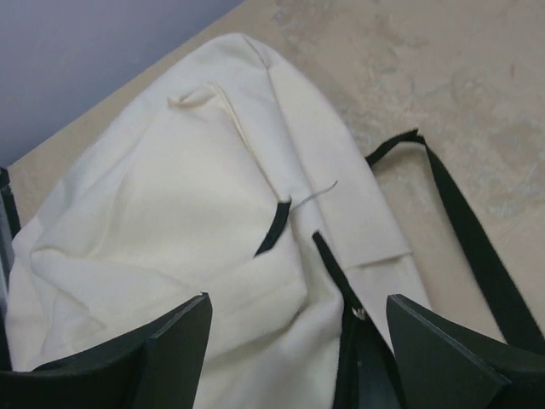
* **closer one (the spot at pixel column 347, row 86, the spot at pixel column 510, row 188):** spot at pixel column 510, row 188
* **the spot at pixel column 508, row 261 vs the spot at pixel column 453, row 331 nearer camera:** spot at pixel column 453, row 331
* **camera-to-spot at pixel column 252, row 188 distance (mm):** 254
* **lens-to-spot at pixel column 519, row 92 distance (mm):** 311
